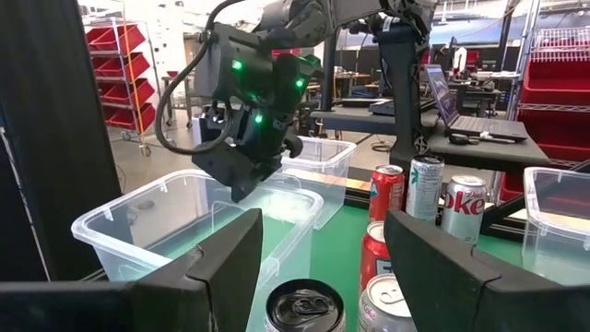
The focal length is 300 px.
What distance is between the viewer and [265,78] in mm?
314

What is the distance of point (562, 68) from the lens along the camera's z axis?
6.556 ft

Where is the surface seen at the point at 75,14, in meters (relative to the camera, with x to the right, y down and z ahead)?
(-1.052, -0.731, 1.397)

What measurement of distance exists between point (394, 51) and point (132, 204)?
1.628 feet

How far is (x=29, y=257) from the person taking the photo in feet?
4.272

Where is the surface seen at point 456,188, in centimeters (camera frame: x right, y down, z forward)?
(29.4, 3.7, 54.8)

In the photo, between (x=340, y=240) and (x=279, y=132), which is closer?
(x=279, y=132)

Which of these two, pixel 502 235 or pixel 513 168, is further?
pixel 513 168

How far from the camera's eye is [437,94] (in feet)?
3.788

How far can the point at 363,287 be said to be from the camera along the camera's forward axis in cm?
38.3

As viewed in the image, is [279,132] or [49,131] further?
[49,131]

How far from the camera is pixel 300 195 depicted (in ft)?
1.352

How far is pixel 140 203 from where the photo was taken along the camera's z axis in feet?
1.469

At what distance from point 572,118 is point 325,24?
2.405 meters

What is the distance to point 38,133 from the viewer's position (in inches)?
50.17

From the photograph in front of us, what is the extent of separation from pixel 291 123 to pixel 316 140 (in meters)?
0.386

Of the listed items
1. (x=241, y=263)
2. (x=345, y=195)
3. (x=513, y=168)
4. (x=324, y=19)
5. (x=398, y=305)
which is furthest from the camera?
(x=513, y=168)

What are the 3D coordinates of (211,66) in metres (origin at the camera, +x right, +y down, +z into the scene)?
(-0.087, -0.103, 0.301)

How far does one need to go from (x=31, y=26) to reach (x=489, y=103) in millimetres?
3672

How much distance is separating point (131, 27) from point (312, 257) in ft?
12.673

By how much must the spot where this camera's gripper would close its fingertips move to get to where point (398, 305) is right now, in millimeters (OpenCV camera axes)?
(78, 100, 148)

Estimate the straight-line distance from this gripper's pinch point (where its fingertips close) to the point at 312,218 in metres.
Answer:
0.253

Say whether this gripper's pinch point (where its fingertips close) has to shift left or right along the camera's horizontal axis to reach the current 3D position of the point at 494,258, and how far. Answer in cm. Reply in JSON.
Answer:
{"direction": "right", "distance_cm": 3.6}

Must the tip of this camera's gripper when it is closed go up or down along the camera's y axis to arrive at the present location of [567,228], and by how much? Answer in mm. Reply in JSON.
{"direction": "down", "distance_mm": 48}

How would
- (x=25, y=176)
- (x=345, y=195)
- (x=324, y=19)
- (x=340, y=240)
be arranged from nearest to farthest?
(x=324, y=19) < (x=340, y=240) < (x=345, y=195) < (x=25, y=176)

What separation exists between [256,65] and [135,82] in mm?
3838

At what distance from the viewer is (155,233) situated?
48.5cm
